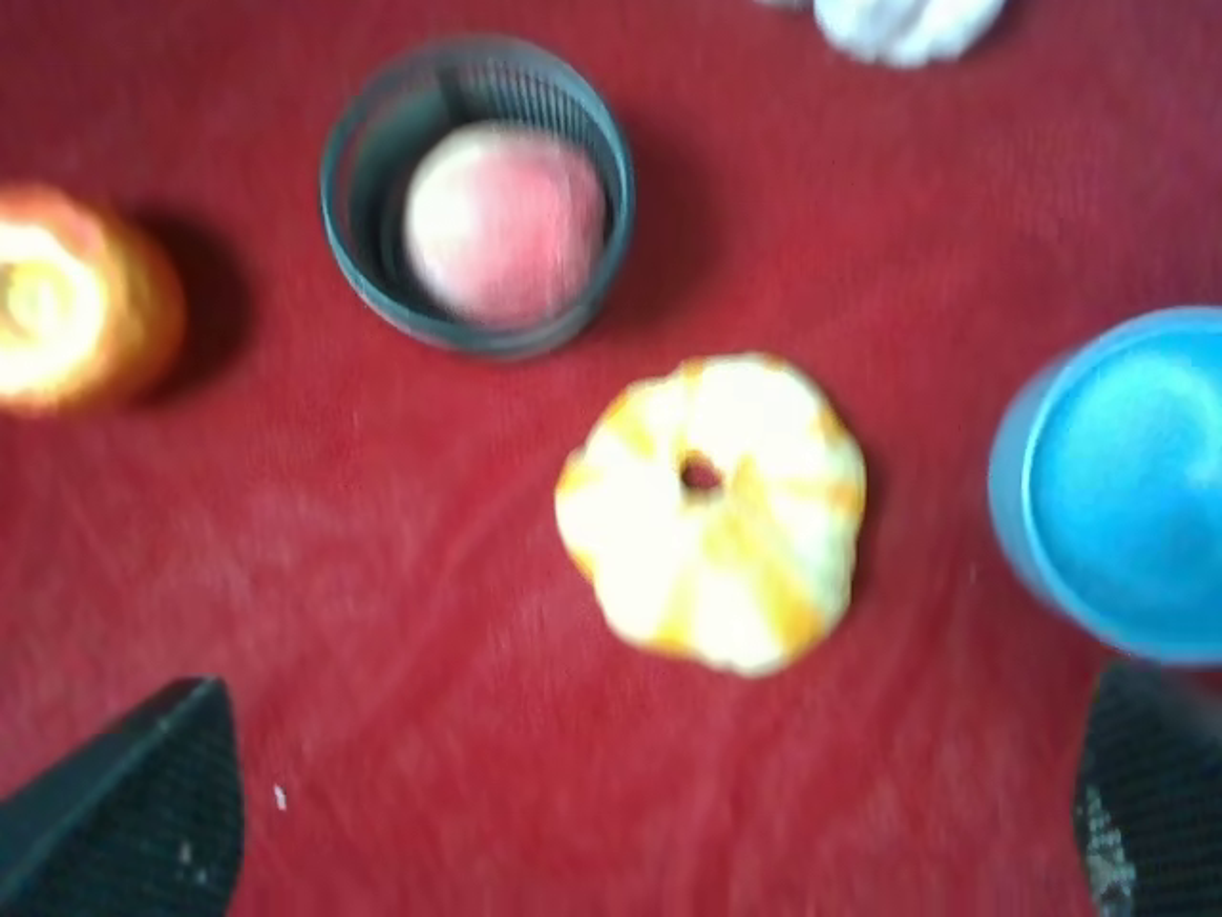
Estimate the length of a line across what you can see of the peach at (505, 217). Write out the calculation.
Physical size ≈ 6.6 cm
Edges: (465, 318), (540, 130)
Apparent size = √((540 - 465)² + (318 - 130)²) = 202 px
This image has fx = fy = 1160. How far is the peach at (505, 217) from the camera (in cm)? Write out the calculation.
Distance = focal length · physical size / apparent size = 1160 · 6.6 / 202 = 37.9 cm
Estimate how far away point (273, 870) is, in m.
0.42
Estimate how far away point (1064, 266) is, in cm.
43.6
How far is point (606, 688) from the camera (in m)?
0.43
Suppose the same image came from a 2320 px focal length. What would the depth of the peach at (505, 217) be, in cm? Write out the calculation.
Distance = focal length · physical size / apparent size = 2320 · 6.6 / 202 = 75.8 cm
